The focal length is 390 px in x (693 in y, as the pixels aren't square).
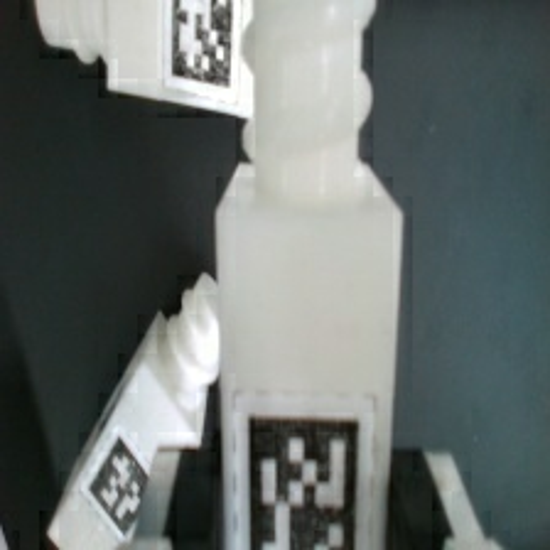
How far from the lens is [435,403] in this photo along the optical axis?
0.199 meters

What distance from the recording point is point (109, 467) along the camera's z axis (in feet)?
0.531

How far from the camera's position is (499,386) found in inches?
7.81

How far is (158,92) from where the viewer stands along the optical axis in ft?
0.445

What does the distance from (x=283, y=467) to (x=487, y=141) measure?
0.147m

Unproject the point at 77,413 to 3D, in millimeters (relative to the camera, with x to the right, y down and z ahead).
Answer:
(-98, 39, 189)

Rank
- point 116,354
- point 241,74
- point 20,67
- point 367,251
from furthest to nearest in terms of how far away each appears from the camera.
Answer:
point 116,354 > point 20,67 > point 241,74 > point 367,251

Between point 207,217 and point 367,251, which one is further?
point 207,217

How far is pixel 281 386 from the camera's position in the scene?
7.4 centimetres

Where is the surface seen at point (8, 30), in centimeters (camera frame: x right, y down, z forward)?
(-10.9, -5.5, 15.6)

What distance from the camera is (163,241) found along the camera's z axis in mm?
176

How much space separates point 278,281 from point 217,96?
7.9 centimetres

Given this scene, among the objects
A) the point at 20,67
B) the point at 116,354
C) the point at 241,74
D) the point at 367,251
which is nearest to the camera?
the point at 367,251

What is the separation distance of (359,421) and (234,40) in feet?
0.298

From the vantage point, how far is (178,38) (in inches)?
5.25

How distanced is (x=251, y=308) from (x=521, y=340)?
6.98 inches

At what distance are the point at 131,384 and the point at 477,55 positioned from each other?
0.166 metres

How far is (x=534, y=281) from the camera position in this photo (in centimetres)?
18.9

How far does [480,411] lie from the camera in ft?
0.658

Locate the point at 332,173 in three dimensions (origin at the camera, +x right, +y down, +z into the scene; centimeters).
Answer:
(1.0, -1.0, 7.2)

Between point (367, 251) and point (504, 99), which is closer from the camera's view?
point (367, 251)

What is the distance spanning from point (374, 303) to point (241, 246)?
2.5 centimetres

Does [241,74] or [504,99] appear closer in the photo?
[241,74]
